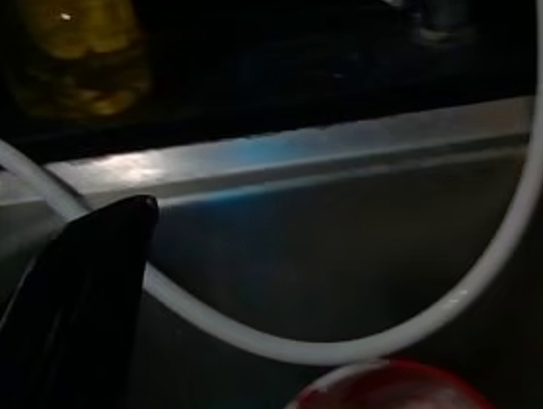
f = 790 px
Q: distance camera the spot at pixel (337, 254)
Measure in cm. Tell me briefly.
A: 40.0 centimeters.
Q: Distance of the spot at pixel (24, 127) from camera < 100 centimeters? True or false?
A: True.
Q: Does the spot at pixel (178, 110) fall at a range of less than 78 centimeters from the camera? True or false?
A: True.
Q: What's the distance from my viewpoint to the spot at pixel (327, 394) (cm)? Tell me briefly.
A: About 39.9 centimeters.
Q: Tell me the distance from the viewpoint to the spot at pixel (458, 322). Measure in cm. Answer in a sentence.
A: That's 40.5 centimeters.
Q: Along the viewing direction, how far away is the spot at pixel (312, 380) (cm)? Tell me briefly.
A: Around 42.5 centimeters.
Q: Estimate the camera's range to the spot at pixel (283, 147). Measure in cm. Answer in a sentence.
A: The camera is 39.2 centimeters from the spot at pixel (283, 147).
